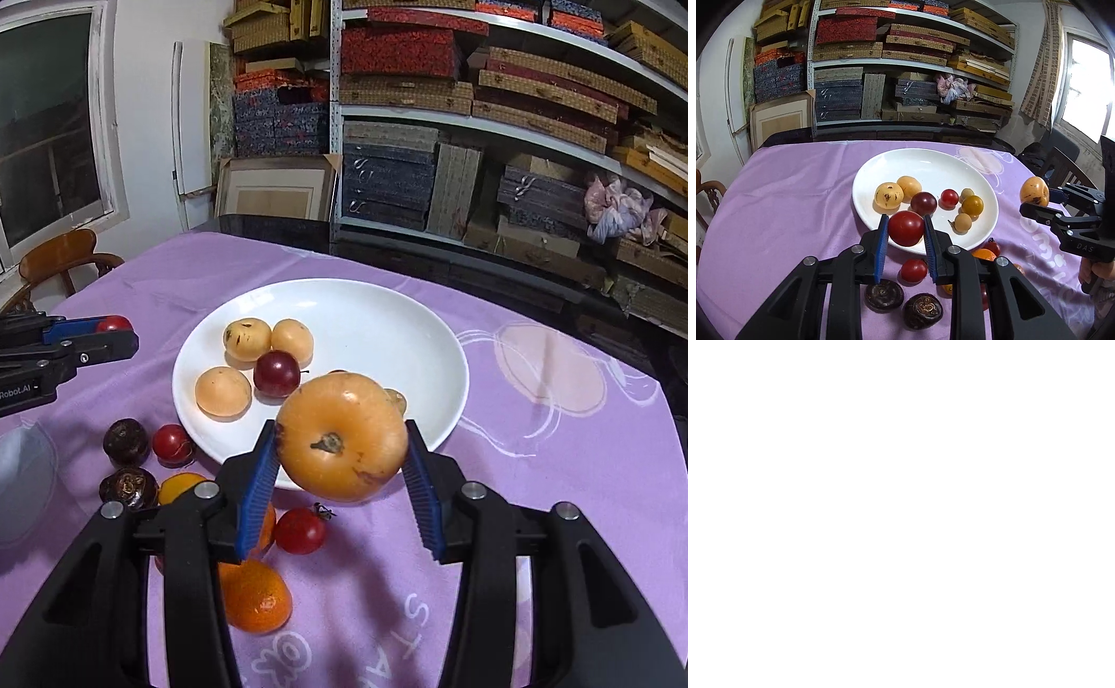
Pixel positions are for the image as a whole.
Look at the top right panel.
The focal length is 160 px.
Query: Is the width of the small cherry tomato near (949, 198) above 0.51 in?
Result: yes
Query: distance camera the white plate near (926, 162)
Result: 14.5 in
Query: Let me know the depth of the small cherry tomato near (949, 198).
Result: 10.4 in
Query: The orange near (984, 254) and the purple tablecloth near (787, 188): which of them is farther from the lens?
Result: the purple tablecloth
